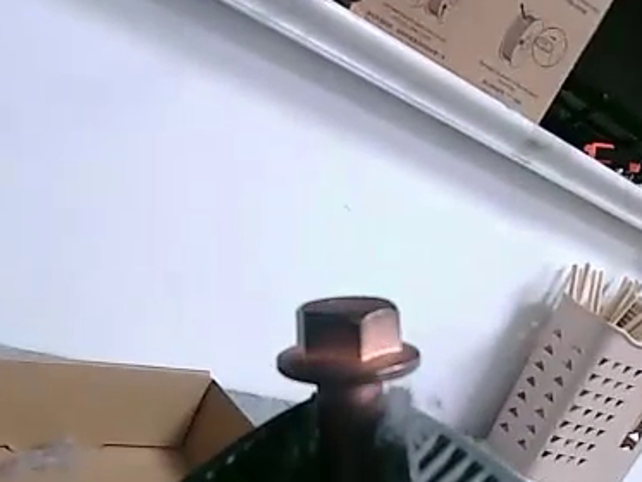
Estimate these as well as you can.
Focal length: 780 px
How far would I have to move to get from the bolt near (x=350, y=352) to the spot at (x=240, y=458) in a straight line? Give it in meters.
0.022 m
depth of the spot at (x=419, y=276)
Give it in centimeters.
60.1 cm
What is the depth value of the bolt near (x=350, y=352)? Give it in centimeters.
11.6 cm
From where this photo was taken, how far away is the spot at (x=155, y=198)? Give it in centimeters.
49.0 cm
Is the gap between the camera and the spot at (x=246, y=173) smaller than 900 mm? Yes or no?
yes
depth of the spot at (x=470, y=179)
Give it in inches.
23.1 in
